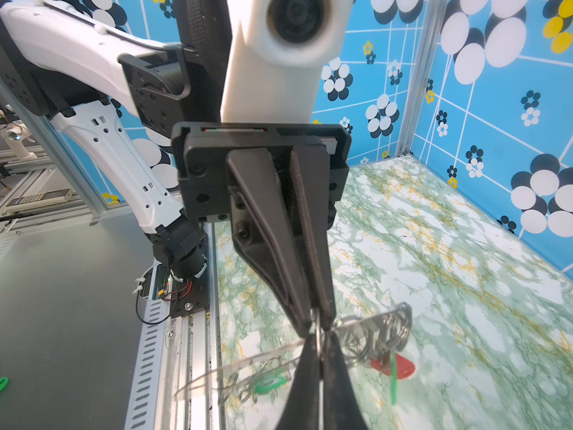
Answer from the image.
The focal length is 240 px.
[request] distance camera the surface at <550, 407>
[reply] 26.8cm
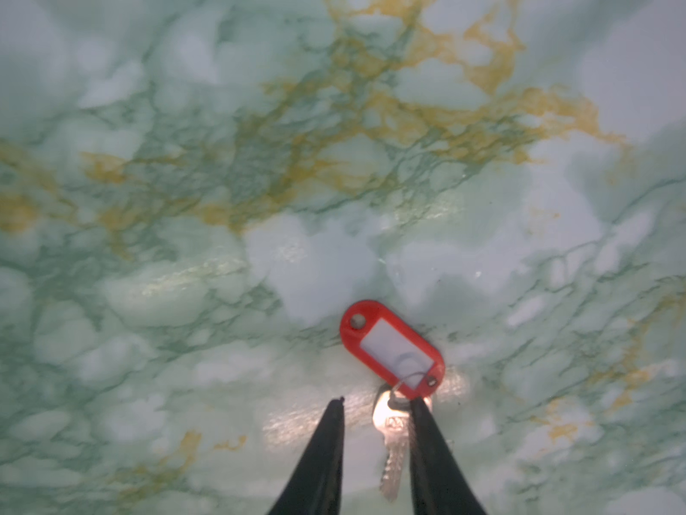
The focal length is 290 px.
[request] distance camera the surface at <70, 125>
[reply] 10.5cm
